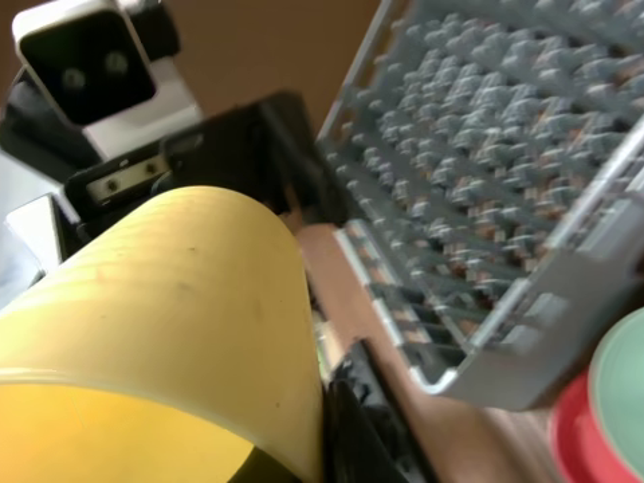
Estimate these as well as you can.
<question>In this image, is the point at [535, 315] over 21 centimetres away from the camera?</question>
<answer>Yes</answer>
